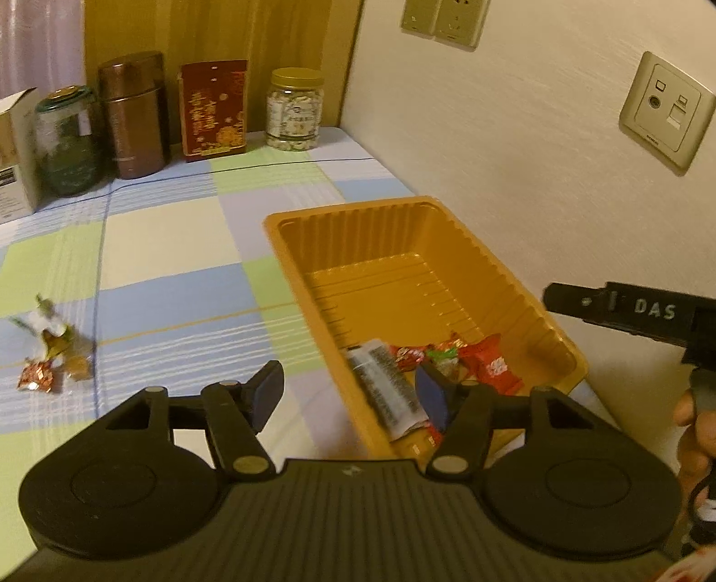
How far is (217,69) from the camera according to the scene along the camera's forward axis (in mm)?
393

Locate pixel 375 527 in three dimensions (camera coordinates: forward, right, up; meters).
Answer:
(0.045, 0.003, -0.038)

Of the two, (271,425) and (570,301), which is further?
(271,425)

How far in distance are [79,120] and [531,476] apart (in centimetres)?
59.0

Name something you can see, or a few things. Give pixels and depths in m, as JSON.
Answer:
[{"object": "orange tray", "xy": [502, 272], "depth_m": 0.322}, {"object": "checkered counter", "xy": [177, 251], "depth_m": 0.350}]

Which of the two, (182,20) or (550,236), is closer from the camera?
(550,236)

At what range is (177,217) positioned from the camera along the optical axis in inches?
15.37

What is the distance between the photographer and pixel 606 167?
0.255 meters

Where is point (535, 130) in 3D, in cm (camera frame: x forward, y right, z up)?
(31.4, 20.0, 17.8)

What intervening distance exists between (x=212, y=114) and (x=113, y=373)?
1.327 ft

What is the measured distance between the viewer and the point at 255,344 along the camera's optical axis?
29.2 centimetres

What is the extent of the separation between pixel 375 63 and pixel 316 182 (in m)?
0.264

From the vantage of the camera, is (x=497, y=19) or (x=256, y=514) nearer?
(x=256, y=514)

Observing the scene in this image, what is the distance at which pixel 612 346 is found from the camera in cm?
29.0

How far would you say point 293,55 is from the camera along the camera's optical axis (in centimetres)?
51.2

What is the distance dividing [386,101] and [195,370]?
51.1 cm

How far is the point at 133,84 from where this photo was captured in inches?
13.41

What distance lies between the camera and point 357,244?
370mm
